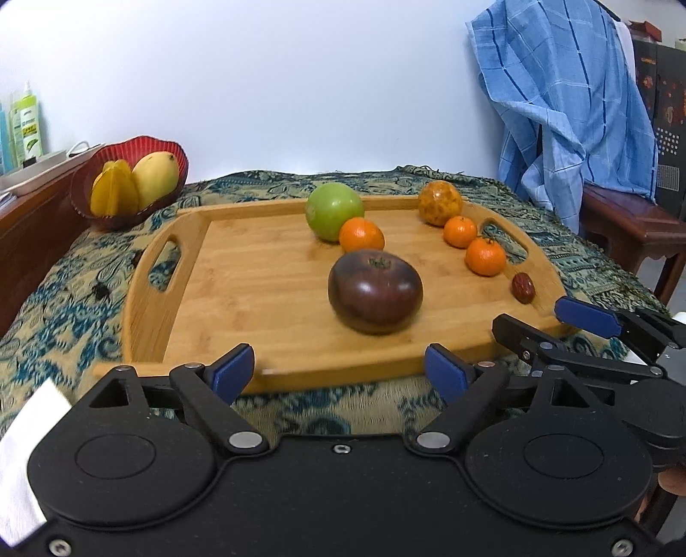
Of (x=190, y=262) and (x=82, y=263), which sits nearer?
(x=190, y=262)

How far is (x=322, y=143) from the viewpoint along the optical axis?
2.244 ft

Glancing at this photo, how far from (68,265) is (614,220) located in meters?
0.985

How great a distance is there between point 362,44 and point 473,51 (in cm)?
28.9

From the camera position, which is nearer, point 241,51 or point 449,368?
point 449,368

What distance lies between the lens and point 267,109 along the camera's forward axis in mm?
620

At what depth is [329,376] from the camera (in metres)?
0.183

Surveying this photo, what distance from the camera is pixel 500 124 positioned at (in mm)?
733

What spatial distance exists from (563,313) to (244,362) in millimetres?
213

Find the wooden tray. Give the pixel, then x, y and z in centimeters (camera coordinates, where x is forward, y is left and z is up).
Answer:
(185, 326), at (22.2, 12.0, -4.3)

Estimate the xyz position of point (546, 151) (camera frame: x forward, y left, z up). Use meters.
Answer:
(0.579, -0.464, 0.267)

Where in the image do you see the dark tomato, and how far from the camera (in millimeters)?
(375, 291), 201 millimeters

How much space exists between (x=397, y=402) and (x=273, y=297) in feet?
0.420

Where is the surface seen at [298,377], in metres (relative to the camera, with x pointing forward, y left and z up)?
(0.178, 0.025, -0.062)

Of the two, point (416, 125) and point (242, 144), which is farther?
point (416, 125)

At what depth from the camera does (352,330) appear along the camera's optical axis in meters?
0.226

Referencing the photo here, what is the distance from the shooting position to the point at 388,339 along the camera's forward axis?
220mm

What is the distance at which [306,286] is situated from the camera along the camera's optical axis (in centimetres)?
26.8

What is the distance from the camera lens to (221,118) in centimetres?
60.5
